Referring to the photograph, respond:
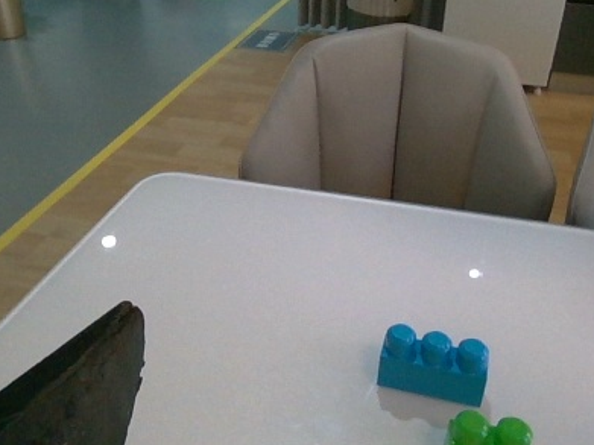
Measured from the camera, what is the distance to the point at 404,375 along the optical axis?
53.4 centimetres

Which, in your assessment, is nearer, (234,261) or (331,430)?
(331,430)

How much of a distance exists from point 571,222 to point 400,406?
0.468m

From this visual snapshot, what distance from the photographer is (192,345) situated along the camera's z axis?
609mm

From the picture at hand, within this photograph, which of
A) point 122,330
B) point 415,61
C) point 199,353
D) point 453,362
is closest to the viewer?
point 122,330

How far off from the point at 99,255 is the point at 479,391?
1.512ft

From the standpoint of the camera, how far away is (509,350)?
59.9 centimetres

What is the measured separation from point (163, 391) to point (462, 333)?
0.299 meters

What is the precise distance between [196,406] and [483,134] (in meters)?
0.549

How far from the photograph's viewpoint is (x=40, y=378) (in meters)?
0.081

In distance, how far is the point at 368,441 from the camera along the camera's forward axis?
0.508 meters

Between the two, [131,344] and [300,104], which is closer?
[131,344]

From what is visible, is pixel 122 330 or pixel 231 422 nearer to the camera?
pixel 122 330

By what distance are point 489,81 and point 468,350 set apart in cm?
45.9

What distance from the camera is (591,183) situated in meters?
0.829

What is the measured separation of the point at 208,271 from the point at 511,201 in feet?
1.440

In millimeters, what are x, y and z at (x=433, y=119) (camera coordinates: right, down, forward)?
(199, -150, 867)

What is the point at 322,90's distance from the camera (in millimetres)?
885

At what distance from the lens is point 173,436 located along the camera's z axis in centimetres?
51.7

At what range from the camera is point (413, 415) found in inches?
20.87

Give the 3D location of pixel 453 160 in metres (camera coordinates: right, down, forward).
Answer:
(0.231, -0.092, 0.880)

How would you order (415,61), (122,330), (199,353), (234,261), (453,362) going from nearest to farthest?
(122,330), (453,362), (199,353), (234,261), (415,61)

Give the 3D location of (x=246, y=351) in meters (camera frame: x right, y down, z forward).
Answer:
(-0.048, 0.126, 0.601)
